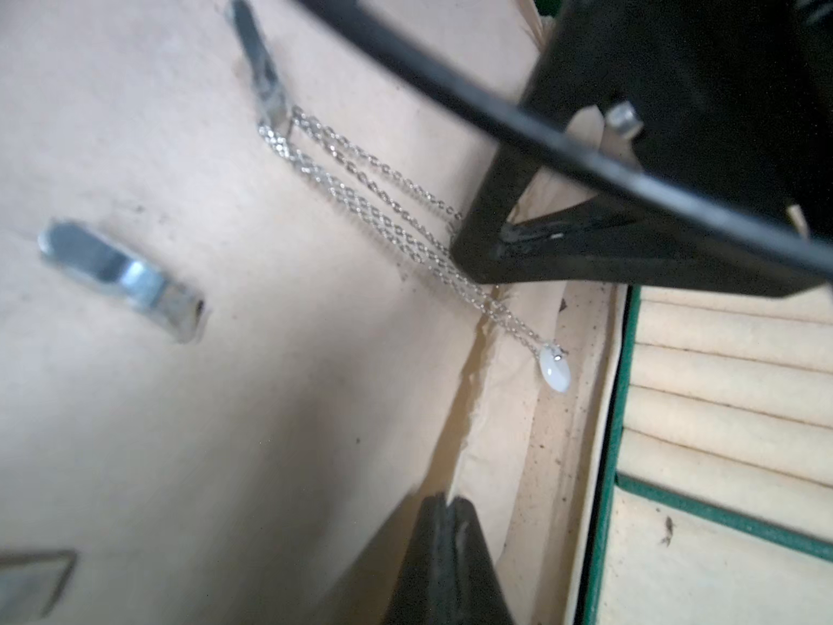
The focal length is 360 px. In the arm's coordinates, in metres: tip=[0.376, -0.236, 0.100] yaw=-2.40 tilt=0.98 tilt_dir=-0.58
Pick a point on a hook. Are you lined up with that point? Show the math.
Hook: pixel (266, 96)
Spot straight below the gripper: (497, 518)
Gap right in the picture ~ -0.015 m
Gap up in the picture ~ 0.073 m
Picture right, in the arm's axes = (cos(yaw), sin(yaw)) = (cos(-2.40), sin(-2.40)) = (-0.737, -0.675)
Picture up, in the arm's axes = (-sin(yaw), cos(yaw)) = (0.675, -0.737)
Move = gap right * picture right + gap up * picture up = -0.015 * (-0.737, -0.675) + 0.073 * (0.675, -0.737) = (0.060, -0.044) m
Target = tip + move = (0.376, -0.236) + (0.060, -0.044) = (0.436, -0.280) m
Distance to move = sqrt(0.060**2 + (-0.044)**2) = 0.074 m
Lined up (within 0.02 m)? 0.074 >= 0.02, so no
